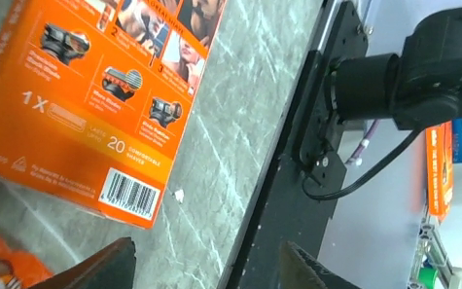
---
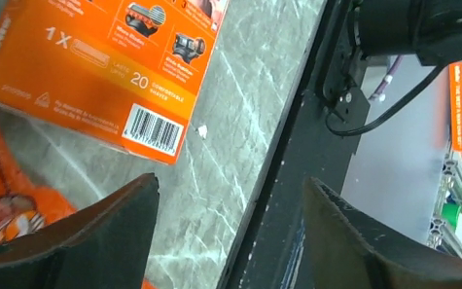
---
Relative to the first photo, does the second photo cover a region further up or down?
Down

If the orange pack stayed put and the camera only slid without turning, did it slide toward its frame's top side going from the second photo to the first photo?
Yes

